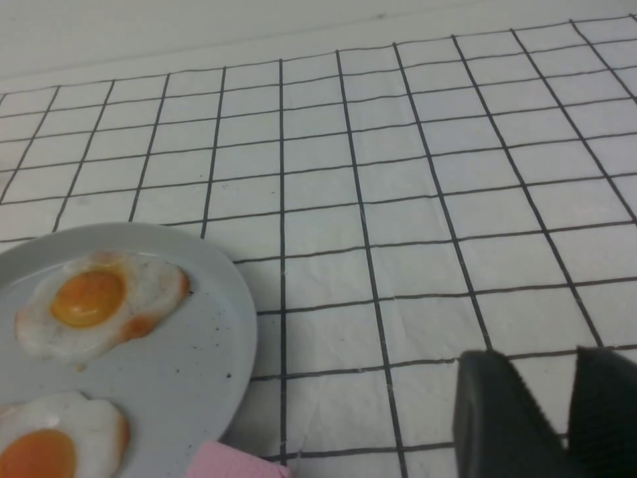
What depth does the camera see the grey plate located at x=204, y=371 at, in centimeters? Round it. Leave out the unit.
28
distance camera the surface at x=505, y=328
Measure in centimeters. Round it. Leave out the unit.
29
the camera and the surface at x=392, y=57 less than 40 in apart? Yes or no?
Yes.
